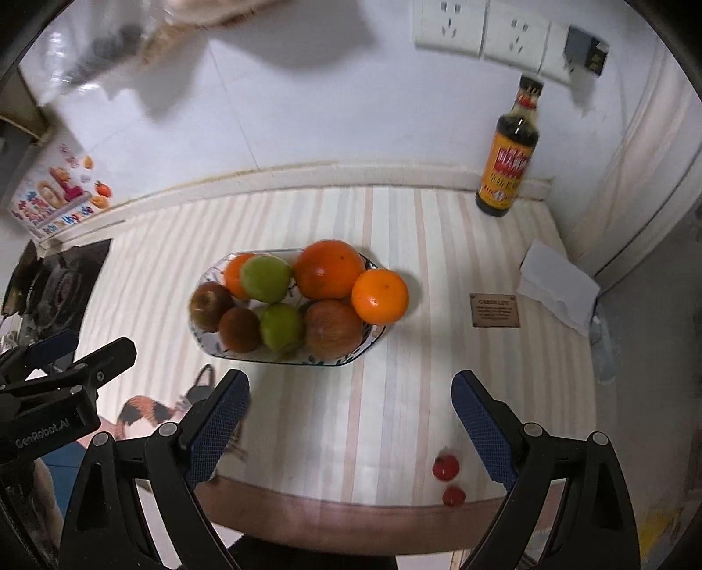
Q: Compute the depth of the surface at (x=452, y=210) in camera coordinates. Round it.
A: I'd say 16 inches.
Q: Compute the depth of the surface at (x=343, y=373) in camera coordinates. Round it.
A: I'd say 13 inches.
Q: Compute the depth of the surface at (x=166, y=263) in camera coordinates. Round it.
A: I'd say 17 inches.
Q: Compute the depth of the surface at (x=265, y=86) in camera coordinates. Round it.
A: I'd say 11 inches.
Q: Compute the depth of the surface at (x=367, y=524) in camera coordinates. Round it.
A: I'd say 9 inches.
